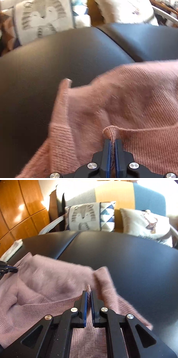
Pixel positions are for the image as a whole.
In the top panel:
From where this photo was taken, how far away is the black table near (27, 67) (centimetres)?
23.2 centimetres
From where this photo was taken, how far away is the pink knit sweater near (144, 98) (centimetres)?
13.7 centimetres
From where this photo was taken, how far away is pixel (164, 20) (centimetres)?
129.1 centimetres
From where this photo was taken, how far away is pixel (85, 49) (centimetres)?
25.8 centimetres
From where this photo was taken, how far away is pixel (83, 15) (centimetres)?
63.9 centimetres
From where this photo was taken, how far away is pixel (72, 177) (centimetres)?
6.1 centimetres
